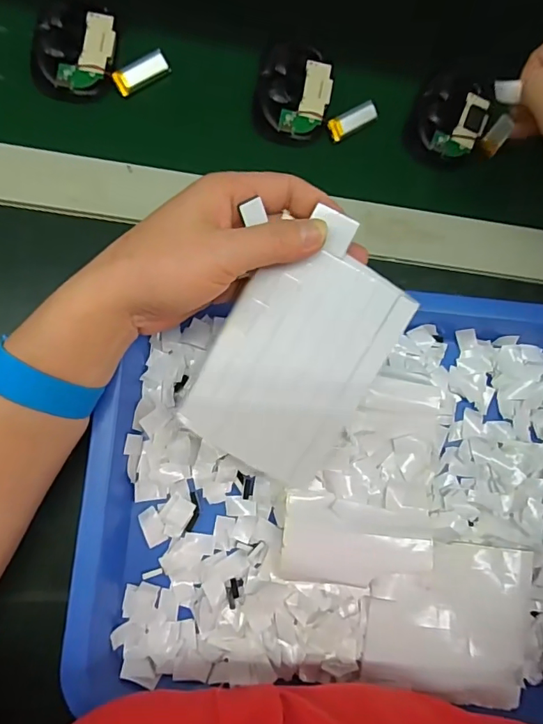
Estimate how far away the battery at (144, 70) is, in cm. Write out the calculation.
Edge pixels: (115, 87), (166, 59)
True span: about 4.2 cm
Span in pixels = sqrt((166 - 115)^2 + (87 - 59)^2) = 58 px
Focal length: about 480 px
Depth = focal length * true span / span in pixels = 480 * 4.2 / 58 = 34.8 cm
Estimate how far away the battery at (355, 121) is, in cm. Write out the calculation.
Edge pixels: (329, 134), (376, 109)
True span: about 4.0 cm
Span in pixels = sqrt((376 - 329)^2 + (134 - 109)^2) = 53 px
Depth = focal length * true span / span in pixels = 480 * 4.0 / 53 = 36.2 cm
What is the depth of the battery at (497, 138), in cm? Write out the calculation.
Edge pixels: (512, 117), (483, 153)
True span: about 3.5 cm
Span in pixels = sqrt((512 - 483)^2 + (153 - 117)^2) = 46 px
Depth = focal length * true span / span in pixels = 480 * 3.5 / 46 = 36.5 cm
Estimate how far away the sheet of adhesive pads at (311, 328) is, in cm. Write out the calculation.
Edge pixels: (357, 223), (219, 451)
True span: about 14.9 cm
Span in pixels = sqrt((357 - 219)^2 + (451 - 223)^2) = 267 px
Depth = focal length * true span / span in pixels = 480 * 14.9 / 267 = 26.8 cm
